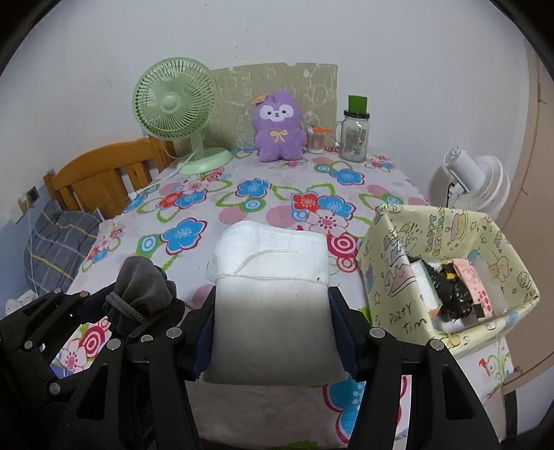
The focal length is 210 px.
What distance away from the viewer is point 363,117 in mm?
448

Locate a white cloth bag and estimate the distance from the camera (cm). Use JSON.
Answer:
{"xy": [270, 298], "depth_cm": 9.7}

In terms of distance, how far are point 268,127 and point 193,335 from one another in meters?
0.546

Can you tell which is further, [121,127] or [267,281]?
[121,127]

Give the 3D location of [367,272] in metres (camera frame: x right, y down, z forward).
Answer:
(0.104, 0.040, 0.224)

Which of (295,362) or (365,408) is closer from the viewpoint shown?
(365,408)

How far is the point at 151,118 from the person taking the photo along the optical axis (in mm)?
385

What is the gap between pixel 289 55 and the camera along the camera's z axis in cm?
45.5

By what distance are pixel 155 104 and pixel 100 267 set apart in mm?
366

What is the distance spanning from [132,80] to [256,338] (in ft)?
2.806

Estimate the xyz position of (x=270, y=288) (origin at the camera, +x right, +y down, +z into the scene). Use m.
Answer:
(-0.002, 0.024, 0.099)

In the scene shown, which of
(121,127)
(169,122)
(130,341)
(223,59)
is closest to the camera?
(130,341)

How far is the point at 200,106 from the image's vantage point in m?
0.393

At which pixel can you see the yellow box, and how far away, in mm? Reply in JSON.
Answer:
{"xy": [405, 277], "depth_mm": 135}

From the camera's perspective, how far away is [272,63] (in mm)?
473

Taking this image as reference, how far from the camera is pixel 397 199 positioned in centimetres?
38.6

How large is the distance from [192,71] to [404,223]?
490 millimetres

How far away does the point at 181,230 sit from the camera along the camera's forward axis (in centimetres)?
34.8

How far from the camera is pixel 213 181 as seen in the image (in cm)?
48.0
